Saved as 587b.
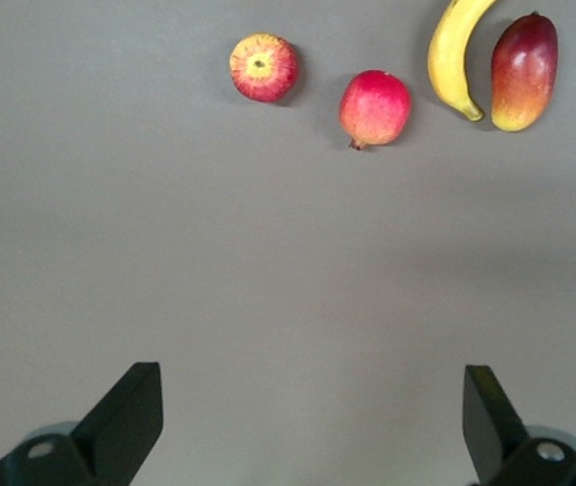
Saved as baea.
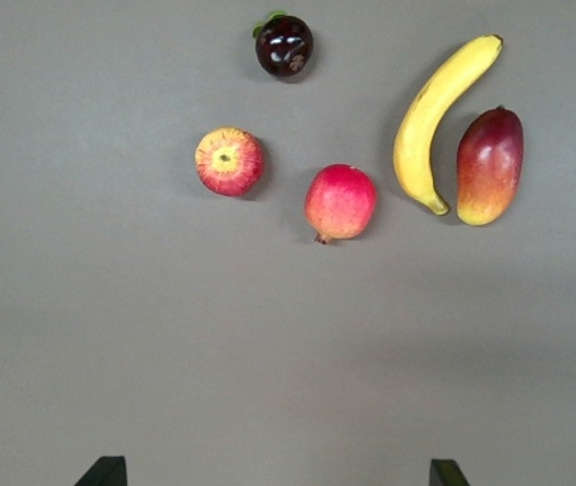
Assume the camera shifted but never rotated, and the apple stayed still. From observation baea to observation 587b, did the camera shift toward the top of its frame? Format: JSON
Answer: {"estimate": "no"}
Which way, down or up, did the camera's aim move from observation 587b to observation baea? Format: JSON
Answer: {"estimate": "up"}
